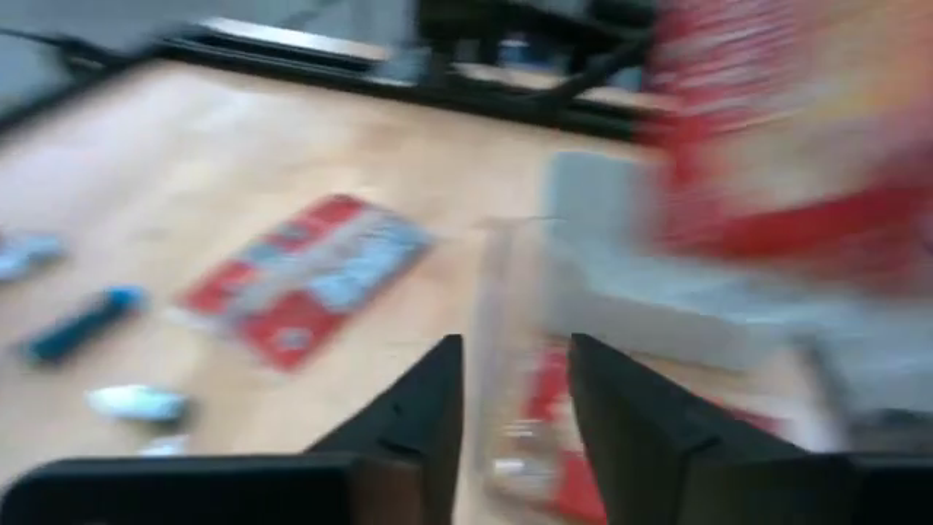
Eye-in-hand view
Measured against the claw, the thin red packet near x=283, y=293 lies left.
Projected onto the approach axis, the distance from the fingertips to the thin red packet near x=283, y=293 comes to 0.205 m.
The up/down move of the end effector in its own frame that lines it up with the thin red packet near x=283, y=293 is 0.074 m down.
